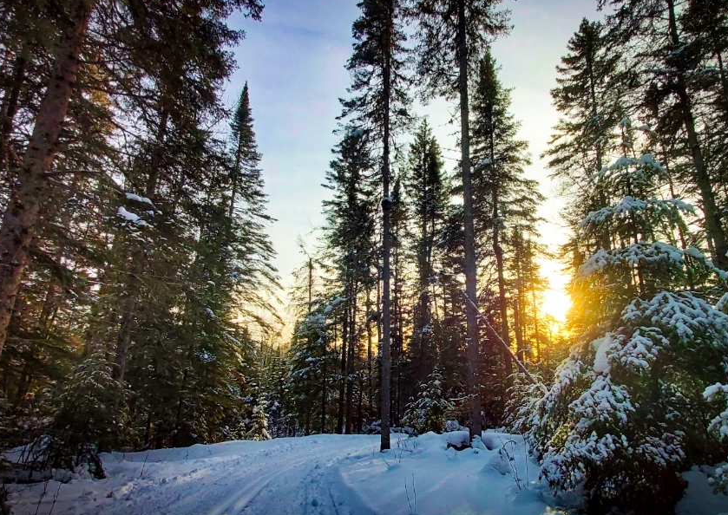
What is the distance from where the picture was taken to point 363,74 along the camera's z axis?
13.6 metres

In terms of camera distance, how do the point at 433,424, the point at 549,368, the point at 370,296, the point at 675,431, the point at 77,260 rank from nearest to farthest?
the point at 675,431 < the point at 77,260 < the point at 549,368 < the point at 433,424 < the point at 370,296

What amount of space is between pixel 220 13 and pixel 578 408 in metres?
10.0

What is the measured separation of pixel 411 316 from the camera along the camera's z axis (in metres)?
26.6

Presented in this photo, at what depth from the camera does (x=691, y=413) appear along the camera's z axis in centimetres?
448

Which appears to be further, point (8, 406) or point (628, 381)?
point (8, 406)

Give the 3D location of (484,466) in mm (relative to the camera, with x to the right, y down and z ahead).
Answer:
(2588, 4449, 7121)

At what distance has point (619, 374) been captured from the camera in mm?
4692

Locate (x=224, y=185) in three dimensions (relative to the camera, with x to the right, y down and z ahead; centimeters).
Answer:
(-376, -195, 914)

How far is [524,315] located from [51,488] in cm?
2737

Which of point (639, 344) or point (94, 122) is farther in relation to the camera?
point (94, 122)

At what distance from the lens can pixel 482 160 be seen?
1725 centimetres

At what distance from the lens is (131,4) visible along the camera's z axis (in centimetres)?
537

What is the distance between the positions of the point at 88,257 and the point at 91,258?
0.21 ft

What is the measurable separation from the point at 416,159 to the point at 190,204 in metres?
18.6

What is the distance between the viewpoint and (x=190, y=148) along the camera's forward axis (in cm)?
768

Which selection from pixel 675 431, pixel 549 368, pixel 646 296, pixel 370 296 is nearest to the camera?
pixel 675 431

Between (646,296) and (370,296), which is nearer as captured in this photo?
(646,296)

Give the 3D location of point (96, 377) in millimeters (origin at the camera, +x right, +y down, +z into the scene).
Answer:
(-6009, 2705, 7751)

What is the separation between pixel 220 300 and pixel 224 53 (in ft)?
30.8

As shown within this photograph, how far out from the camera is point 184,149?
760 cm

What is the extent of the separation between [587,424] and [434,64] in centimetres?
1234

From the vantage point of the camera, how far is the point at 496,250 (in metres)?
17.6
